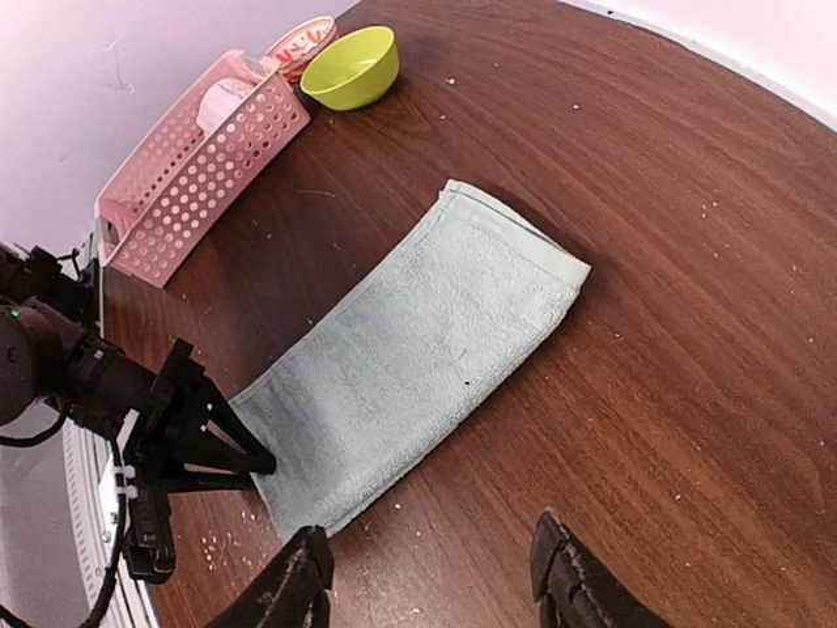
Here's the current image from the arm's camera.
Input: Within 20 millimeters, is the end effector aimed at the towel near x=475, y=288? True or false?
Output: false
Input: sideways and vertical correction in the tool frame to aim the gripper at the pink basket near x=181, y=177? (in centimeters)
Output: left: 25.6 / up: 5.5
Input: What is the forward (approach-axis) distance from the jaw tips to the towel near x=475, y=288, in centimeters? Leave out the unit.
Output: 19.8
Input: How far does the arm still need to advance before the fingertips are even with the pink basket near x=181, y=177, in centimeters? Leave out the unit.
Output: 35.7
